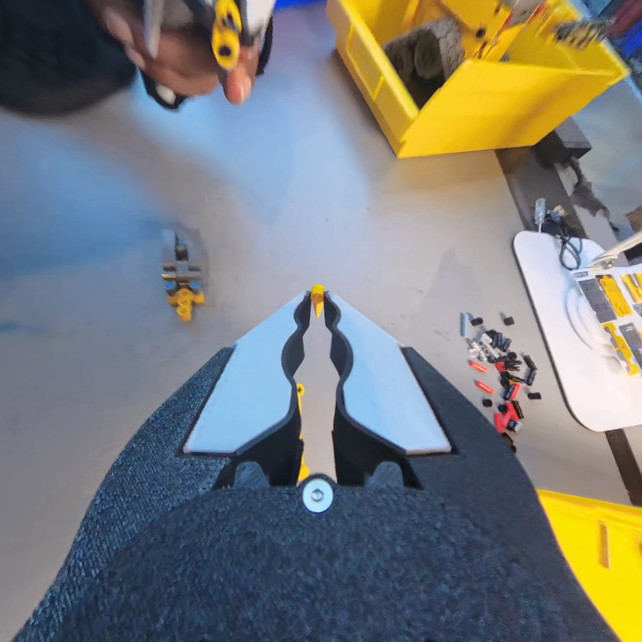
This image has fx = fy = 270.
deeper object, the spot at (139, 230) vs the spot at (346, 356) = spot at (139, 230)
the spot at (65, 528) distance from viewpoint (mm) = 141
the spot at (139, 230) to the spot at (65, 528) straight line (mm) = 187
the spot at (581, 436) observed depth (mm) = 257
